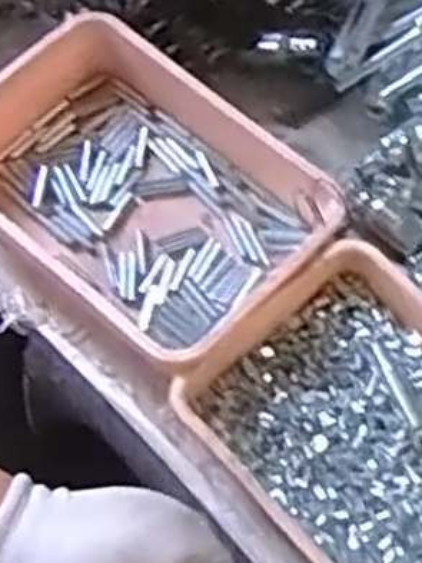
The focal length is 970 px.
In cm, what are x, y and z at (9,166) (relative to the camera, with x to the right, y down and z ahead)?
(-11.5, -6.4, 58.0)

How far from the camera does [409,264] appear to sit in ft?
1.786

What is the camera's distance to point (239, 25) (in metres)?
0.600

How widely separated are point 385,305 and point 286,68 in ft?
0.563

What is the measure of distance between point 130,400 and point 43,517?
114 millimetres

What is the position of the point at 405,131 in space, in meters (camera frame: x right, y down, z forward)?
(0.111, -0.084, 0.560)

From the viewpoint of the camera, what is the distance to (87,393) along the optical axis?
1.709 feet

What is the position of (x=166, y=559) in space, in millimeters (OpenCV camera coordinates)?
(-18, 111, 379)

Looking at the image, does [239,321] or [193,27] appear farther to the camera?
[193,27]

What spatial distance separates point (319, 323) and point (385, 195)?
0.092 metres

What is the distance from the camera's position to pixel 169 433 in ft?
1.641

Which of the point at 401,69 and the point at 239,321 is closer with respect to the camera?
the point at 239,321

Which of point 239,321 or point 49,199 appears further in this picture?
point 49,199

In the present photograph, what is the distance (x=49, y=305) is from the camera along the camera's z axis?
21.40 inches

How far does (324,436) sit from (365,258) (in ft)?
0.311

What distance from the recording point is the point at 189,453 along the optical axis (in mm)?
495

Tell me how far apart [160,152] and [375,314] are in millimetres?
162

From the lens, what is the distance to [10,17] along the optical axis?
0.619 m

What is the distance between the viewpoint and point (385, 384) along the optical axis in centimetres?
50.3

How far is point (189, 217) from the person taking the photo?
565mm

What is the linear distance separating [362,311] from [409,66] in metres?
0.164
